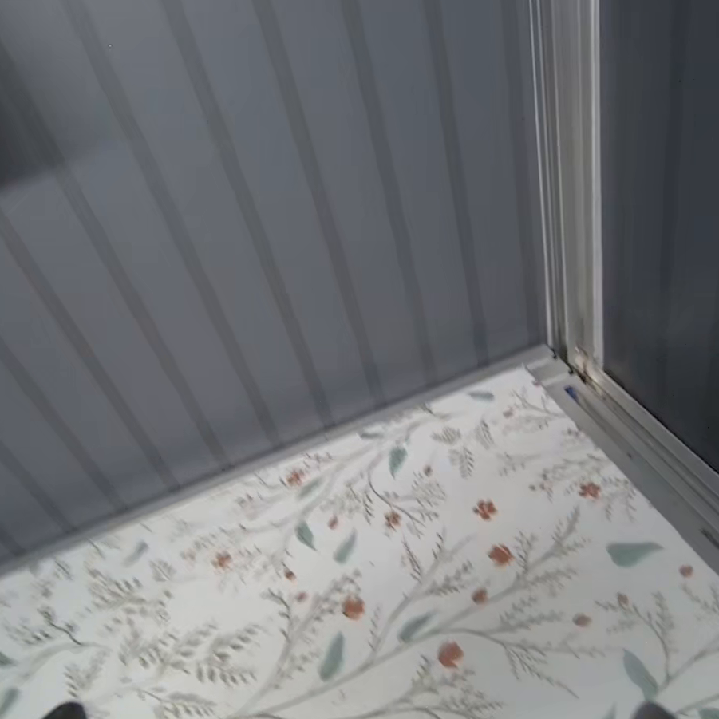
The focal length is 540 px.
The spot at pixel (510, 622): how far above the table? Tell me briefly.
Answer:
Its height is 0.0 centimeters.
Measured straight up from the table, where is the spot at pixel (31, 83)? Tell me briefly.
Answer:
It's 31.2 centimeters up.
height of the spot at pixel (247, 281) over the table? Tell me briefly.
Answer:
Its height is 14.7 centimeters.
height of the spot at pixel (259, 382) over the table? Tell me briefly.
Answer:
It's 5.8 centimeters up.
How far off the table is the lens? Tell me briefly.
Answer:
It's 30.9 centimeters up.
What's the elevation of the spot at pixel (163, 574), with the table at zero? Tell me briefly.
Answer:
Its height is 0.0 centimeters.
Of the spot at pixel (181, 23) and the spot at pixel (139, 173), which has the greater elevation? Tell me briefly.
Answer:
It's the spot at pixel (181, 23).
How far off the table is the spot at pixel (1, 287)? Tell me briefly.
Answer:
Its height is 21.0 centimeters.
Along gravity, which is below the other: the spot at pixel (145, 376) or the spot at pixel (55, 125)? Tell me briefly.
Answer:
The spot at pixel (145, 376) is lower.
